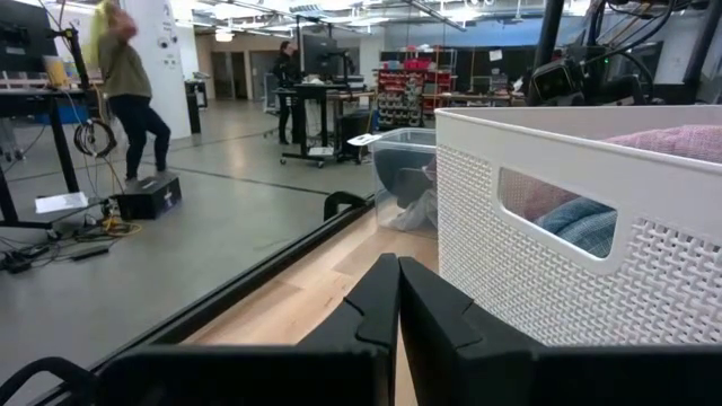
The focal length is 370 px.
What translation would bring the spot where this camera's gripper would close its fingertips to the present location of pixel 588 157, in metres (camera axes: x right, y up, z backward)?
(0.088, 0.041, -0.049)

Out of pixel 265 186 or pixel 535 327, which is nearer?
pixel 535 327

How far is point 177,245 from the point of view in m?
2.439

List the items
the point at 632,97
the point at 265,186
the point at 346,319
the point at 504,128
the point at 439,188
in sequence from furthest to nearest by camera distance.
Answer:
the point at 265,186 → the point at 632,97 → the point at 439,188 → the point at 504,128 → the point at 346,319

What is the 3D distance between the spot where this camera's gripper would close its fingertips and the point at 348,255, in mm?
411

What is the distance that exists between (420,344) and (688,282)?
0.377 ft

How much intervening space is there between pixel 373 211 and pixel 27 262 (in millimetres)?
2508

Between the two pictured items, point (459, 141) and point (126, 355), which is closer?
point (126, 355)

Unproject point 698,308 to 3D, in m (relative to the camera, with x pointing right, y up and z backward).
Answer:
(0.118, -0.036, -0.128)

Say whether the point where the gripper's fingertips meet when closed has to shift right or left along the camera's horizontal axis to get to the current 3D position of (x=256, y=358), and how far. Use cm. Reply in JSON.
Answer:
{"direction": "left", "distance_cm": 2.0}

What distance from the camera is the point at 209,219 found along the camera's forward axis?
9.391 ft

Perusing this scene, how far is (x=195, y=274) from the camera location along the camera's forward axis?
208.9cm

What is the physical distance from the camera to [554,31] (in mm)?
1057

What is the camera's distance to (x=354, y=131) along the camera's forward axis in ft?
14.914

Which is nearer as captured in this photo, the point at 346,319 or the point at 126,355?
the point at 126,355

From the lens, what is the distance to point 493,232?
239 mm

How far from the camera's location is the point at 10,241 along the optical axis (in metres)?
2.385

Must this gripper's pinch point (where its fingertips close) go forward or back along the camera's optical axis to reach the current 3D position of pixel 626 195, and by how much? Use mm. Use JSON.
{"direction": "forward", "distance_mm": 35}

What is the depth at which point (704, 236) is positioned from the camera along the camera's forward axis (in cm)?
12.2

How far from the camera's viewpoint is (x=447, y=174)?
0.283 metres

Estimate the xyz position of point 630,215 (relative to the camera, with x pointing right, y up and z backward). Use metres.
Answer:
(0.106, -0.004, -0.145)

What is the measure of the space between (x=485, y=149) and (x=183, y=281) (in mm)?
2144

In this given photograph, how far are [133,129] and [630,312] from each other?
12.008ft

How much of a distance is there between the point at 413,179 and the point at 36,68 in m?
2.779

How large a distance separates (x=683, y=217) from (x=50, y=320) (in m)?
2.280

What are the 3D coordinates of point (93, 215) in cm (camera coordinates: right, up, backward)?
(-211.0, -7.5, -281.1)

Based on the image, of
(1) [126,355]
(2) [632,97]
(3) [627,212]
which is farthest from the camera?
(2) [632,97]
